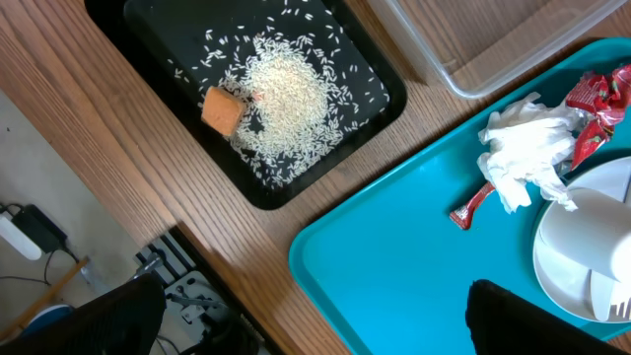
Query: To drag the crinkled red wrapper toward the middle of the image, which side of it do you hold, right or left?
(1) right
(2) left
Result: (2)
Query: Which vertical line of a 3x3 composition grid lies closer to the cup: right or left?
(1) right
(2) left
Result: (1)
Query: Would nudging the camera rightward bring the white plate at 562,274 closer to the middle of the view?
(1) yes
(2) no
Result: (1)
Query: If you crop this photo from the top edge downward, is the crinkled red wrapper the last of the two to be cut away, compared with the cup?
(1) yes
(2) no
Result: (2)
